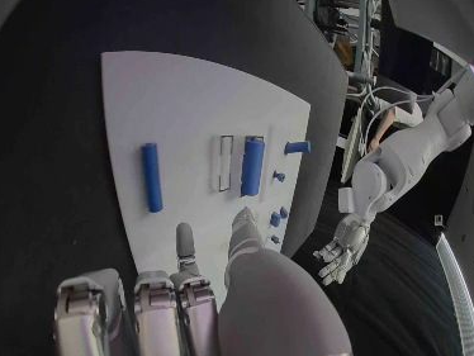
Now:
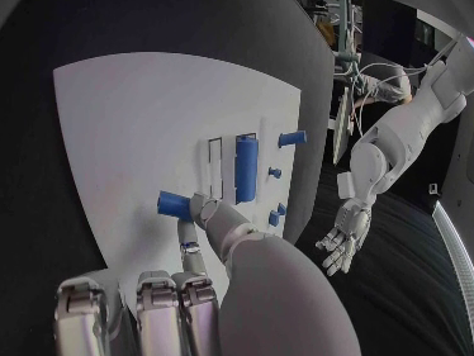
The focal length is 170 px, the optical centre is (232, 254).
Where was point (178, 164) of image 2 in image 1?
[193, 151]
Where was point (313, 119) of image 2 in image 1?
[321, 134]
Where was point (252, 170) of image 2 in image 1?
[258, 168]
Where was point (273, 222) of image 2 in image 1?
[274, 223]
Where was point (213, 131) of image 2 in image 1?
[226, 130]
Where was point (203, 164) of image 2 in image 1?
[215, 155]
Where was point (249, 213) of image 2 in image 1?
[252, 209]
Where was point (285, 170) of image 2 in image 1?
[289, 176]
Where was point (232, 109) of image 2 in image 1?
[244, 113]
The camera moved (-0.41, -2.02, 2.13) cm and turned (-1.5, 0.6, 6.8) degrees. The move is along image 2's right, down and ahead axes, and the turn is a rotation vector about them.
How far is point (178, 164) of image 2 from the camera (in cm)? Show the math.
Same point in image 1: (193, 151)
Lens distortion: too large to triangulate
Depth by eye ≈ 14.0 cm
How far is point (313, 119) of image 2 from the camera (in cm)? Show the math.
Same point in image 1: (321, 134)
Lens distortion: too large to triangulate
Depth by eye ≈ 40.2 cm
